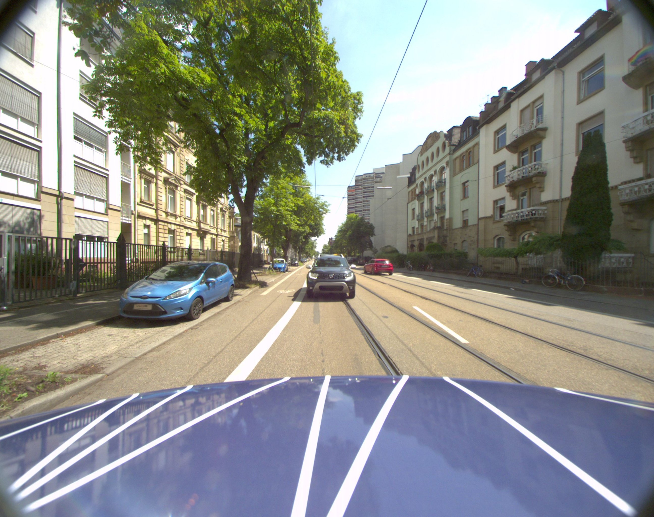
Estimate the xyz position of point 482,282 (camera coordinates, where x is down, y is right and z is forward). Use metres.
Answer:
(1.40, 10.22, 15.27)

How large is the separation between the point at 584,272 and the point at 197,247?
105ft

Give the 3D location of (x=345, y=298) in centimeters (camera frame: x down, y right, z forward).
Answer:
(149, 69, 919)

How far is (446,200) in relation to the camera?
30.8 m

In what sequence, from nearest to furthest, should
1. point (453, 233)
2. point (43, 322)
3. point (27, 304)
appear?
1. point (43, 322)
2. point (27, 304)
3. point (453, 233)

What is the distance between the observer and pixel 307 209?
2744 centimetres

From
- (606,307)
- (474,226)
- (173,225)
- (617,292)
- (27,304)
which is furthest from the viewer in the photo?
(474,226)

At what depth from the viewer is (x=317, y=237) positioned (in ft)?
189

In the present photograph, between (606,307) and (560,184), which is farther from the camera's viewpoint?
(560,184)

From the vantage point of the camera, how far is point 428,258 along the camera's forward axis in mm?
24813

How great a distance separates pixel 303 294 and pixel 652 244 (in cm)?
1874

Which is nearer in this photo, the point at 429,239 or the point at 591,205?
the point at 591,205

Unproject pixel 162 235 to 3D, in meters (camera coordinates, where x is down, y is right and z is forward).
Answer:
(-2.27, -14.83, 20.57)

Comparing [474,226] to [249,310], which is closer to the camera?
[249,310]

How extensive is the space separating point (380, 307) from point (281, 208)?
15.5 meters

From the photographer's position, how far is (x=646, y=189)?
11504 mm

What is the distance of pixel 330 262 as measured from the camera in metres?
9.41

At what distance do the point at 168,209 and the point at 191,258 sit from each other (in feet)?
34.1

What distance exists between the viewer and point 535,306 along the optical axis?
8309 mm

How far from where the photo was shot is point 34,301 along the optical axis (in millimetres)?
7600

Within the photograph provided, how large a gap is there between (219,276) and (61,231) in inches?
477

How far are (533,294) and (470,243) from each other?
17.8 metres

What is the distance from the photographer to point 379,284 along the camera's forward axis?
1412cm
